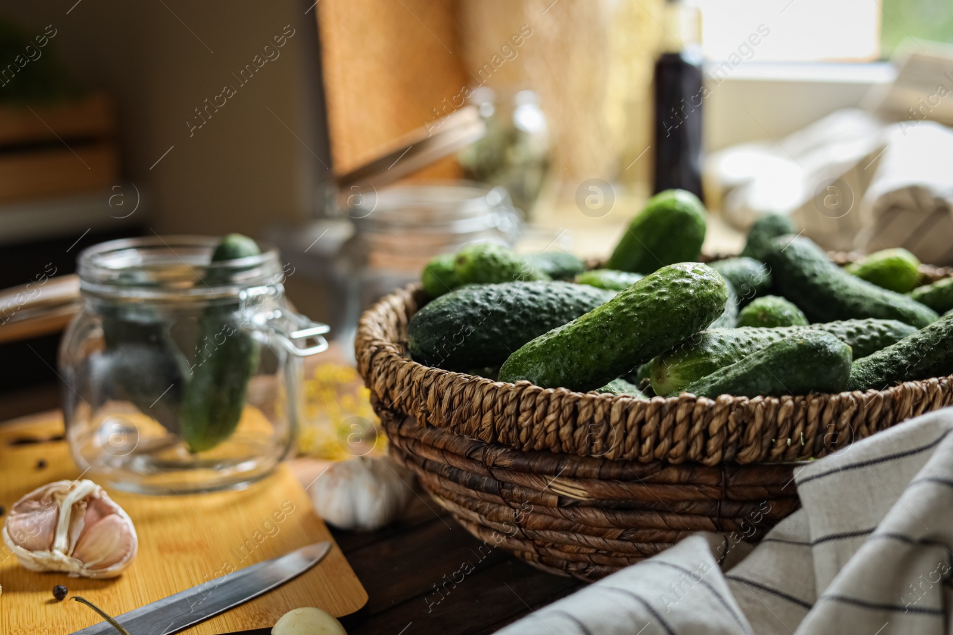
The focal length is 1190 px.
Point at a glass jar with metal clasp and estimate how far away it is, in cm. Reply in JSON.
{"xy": [181, 366], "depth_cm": 58.1}
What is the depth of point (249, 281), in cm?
57.7
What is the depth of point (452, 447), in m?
0.472
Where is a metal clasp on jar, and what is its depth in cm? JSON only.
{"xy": [282, 321], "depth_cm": 57.9}
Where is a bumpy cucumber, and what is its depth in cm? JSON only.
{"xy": [753, 340], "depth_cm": 49.5}
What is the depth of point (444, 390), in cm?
46.4
